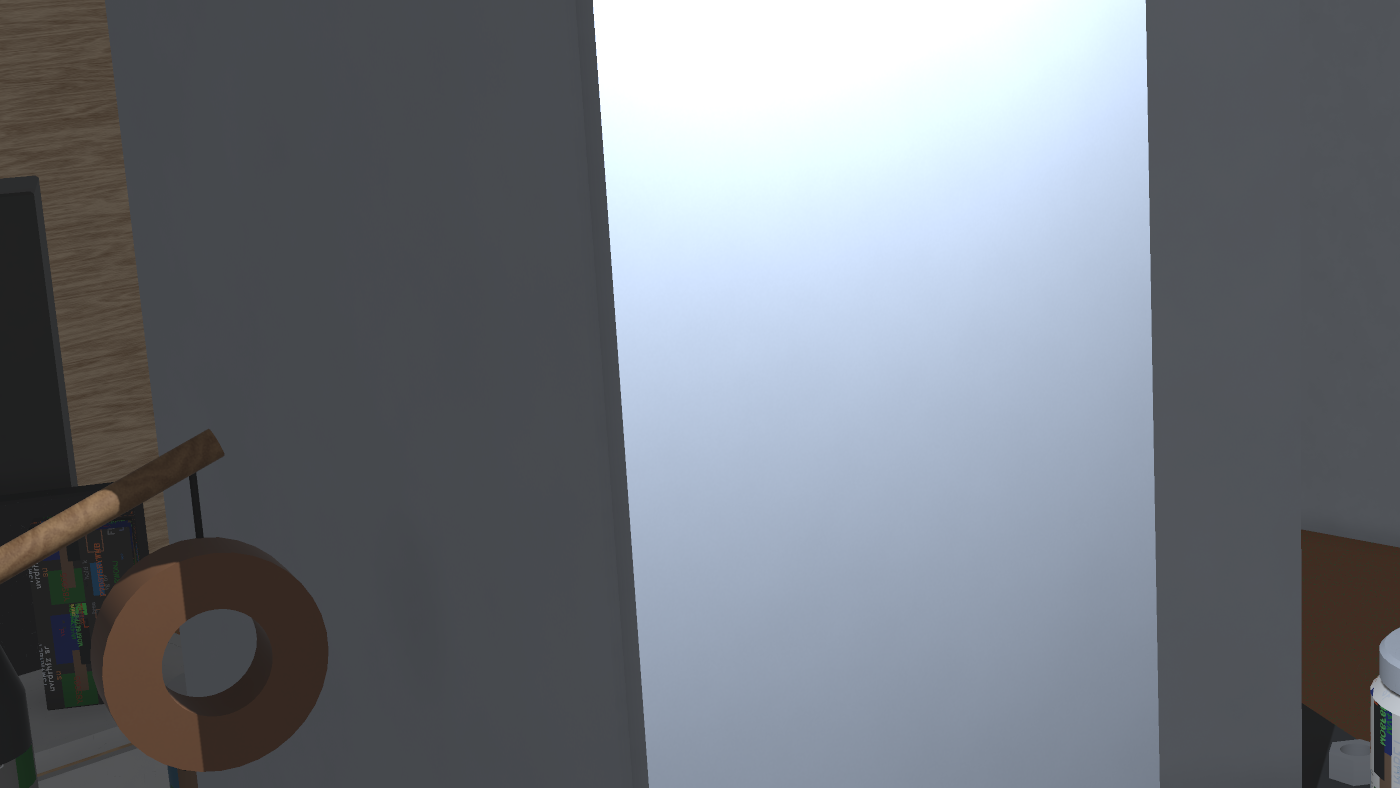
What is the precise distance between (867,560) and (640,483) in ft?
0.259

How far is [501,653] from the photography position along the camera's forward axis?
2.112ft

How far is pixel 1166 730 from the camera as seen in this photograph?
1070 millimetres

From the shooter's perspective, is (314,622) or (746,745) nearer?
(746,745)

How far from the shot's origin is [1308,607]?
3.684 meters

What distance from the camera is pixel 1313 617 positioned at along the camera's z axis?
363.5cm

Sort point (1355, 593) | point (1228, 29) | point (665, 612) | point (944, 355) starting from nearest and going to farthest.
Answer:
point (665, 612)
point (944, 355)
point (1228, 29)
point (1355, 593)

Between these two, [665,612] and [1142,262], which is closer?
[665,612]

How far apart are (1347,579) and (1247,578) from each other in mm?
2879

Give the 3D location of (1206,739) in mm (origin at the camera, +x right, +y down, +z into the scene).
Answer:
(241, 164, 1076)

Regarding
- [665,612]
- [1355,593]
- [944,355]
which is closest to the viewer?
[665,612]

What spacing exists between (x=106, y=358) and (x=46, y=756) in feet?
6.961

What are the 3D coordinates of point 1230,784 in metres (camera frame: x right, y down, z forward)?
(0.254, 0.187, 1.084)

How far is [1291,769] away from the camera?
3.578 feet

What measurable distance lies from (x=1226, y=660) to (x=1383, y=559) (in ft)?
9.800

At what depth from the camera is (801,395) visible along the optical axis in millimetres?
598

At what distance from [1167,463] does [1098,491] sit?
39.1cm

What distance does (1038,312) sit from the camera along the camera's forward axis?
2.098ft

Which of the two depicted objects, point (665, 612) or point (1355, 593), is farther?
point (1355, 593)

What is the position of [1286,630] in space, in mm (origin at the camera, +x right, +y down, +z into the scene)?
(278, 112, 1075)

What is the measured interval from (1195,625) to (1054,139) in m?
0.484

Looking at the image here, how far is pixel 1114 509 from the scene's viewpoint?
0.668 meters

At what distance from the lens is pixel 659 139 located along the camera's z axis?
1.844 feet
